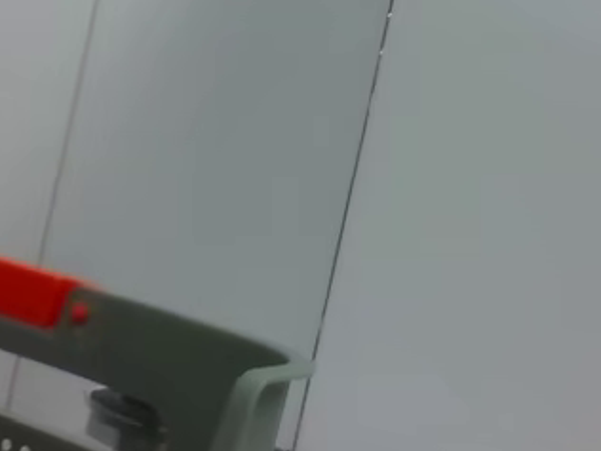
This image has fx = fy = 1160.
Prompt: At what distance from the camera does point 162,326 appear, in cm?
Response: About 46.5 cm.

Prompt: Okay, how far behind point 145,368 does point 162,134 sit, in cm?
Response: About 30.4 cm.

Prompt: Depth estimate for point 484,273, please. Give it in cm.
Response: About 98.3 cm.

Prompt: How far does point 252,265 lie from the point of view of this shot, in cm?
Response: About 92.5 cm.

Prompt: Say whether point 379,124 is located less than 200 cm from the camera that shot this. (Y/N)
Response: Y.

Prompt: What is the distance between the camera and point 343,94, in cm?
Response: About 100.7 cm.

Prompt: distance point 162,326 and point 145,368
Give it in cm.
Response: About 1.8 cm.

